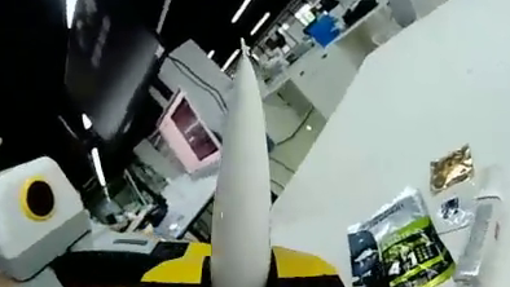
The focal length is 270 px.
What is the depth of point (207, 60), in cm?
489.8
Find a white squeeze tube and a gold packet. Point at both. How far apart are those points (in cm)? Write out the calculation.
White squeeze tube: pixel (241, 254), depth ≈ 8.5 cm
Gold packet: pixel (452, 170), depth ≈ 26.6 cm
Difference in the image plane ≈ 26.7 cm
Depth difference = 26.6 - 8.5 = 18.1 cm
Distance = √(difference in the image plane² + depth difference²) = √(26.7² + 18.1²) = 32.3 cm
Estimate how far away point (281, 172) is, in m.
3.144
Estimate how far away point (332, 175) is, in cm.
54.1
